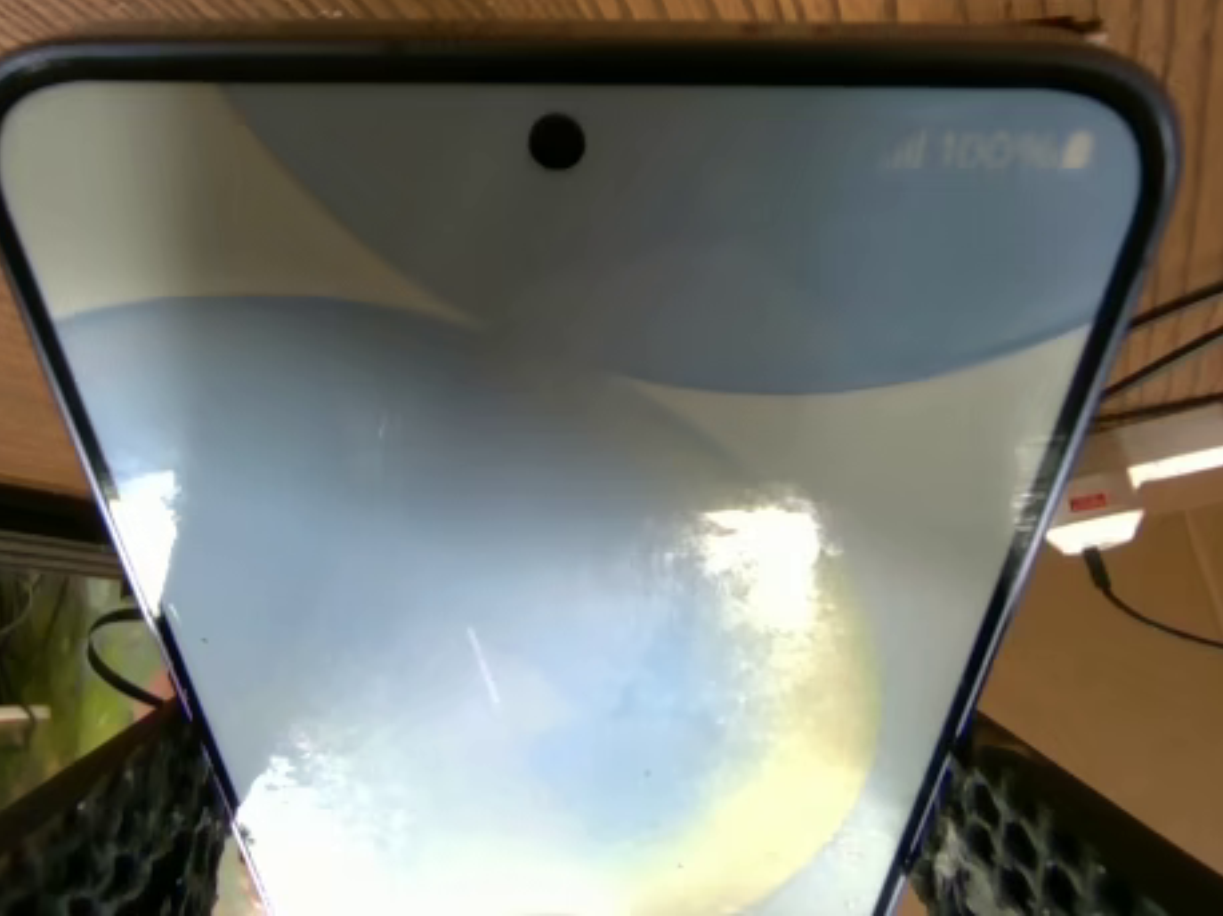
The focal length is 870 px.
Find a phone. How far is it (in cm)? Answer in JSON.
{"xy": [578, 343], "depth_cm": 6.2}
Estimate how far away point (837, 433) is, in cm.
6.5
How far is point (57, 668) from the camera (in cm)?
146.5
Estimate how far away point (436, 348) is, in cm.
6.2
